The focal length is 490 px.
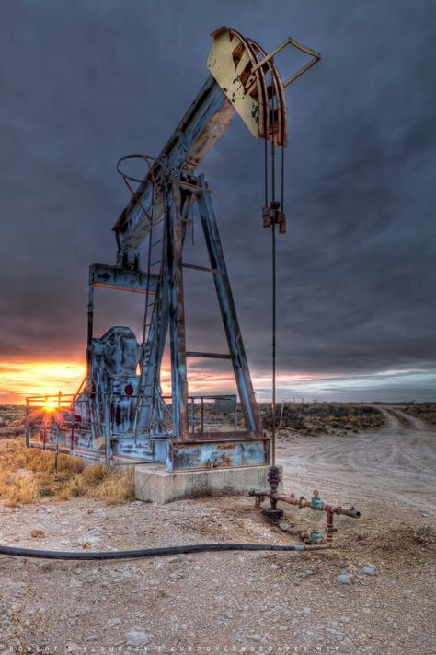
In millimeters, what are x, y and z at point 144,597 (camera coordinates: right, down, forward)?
(-549, 2022, 3689)

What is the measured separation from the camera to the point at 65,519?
19.7ft

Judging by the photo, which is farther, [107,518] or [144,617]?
[107,518]

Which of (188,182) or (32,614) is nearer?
(32,614)

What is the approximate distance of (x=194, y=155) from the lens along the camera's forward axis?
8.25m

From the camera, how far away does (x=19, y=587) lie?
377 cm

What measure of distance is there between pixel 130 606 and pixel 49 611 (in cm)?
56

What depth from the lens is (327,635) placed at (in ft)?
10.4

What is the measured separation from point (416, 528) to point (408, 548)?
928 millimetres

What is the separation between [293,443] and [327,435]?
4479 mm

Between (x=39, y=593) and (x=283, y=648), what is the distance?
6.12 feet

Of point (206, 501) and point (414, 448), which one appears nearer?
point (206, 501)

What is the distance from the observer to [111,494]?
700cm

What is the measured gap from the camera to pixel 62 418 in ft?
40.4

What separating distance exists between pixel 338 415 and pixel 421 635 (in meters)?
36.2

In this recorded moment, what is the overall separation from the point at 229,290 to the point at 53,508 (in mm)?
4251

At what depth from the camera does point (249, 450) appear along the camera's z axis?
7.47 m

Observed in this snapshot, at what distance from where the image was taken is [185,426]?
7.00 metres

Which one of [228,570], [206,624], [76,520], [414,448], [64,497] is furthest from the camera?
[414,448]

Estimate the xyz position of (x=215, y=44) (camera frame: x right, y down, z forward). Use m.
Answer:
(-0.03, -4.26, 7.41)

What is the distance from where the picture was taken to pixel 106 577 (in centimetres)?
403

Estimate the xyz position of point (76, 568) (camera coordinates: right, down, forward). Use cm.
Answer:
(-121, 206, 420)

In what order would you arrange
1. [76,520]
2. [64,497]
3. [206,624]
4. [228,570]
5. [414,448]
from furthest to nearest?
[414,448] > [64,497] > [76,520] > [228,570] > [206,624]
